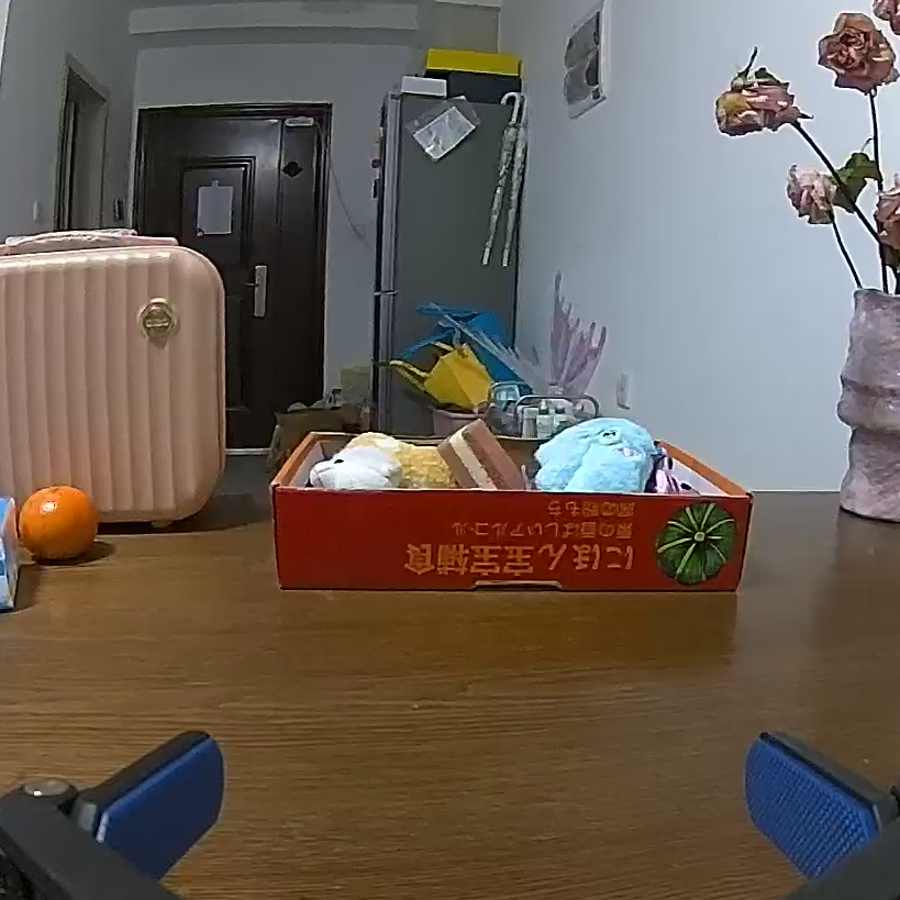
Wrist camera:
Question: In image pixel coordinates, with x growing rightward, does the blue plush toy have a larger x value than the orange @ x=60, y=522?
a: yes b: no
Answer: a

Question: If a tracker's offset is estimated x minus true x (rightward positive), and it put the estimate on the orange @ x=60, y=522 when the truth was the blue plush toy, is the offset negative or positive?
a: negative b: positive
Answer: a

